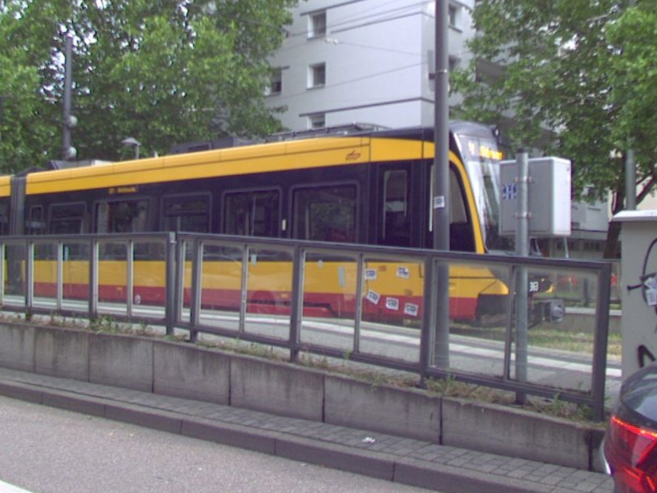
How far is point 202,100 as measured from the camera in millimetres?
35799

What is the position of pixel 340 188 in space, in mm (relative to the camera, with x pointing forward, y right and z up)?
(13258, 204, 925)

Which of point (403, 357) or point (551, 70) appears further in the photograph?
point (551, 70)

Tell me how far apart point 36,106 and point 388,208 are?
1160 inches

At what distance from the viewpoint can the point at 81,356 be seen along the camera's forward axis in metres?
7.86

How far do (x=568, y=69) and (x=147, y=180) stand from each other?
2295 centimetres

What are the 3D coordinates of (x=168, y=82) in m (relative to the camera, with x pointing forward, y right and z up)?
(38.46, -7.77, 7.73)

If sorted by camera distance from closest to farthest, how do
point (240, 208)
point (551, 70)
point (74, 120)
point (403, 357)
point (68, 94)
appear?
point (403, 357) < point (240, 208) < point (551, 70) < point (68, 94) < point (74, 120)

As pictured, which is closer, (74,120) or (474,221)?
(474,221)

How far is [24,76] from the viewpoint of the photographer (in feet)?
111

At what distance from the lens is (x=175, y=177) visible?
15.9 m

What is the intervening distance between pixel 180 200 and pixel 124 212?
17.7ft

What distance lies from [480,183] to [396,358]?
9.11 metres

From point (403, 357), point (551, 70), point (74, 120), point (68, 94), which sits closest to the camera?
point (403, 357)

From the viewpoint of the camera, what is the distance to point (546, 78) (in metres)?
33.5

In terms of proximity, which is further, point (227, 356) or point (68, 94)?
point (68, 94)

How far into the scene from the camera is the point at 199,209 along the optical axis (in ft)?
62.1

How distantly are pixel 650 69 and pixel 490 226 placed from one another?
16.5m

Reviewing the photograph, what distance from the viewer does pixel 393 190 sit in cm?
1278

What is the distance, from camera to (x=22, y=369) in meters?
8.53

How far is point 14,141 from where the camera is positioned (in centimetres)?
3567

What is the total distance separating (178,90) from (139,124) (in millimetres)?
2644

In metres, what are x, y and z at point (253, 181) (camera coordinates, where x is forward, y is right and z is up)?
(14.57, -1.38, 1.16)
